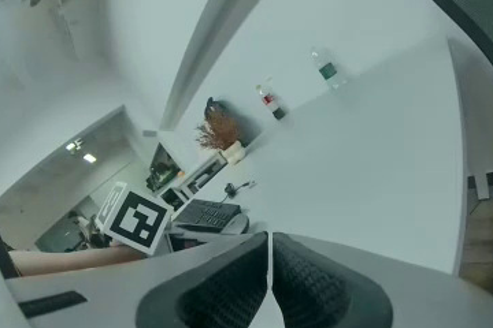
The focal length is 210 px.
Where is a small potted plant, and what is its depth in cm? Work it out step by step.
Position in the image: (219, 133)
Opposite edges: (216, 149), (235, 119)
Apparent span = √((235 - 216)² + (149 - 119)²) = 36 px
Physical span ≈ 16.1 cm
Distance = focal length · physical span / apparent span = 210 · 16.1 / 36 = 93.9 cm
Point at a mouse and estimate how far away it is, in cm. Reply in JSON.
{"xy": [237, 226], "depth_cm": 35.2}
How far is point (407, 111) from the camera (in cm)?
32.9
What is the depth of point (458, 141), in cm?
19.0
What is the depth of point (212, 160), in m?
2.174
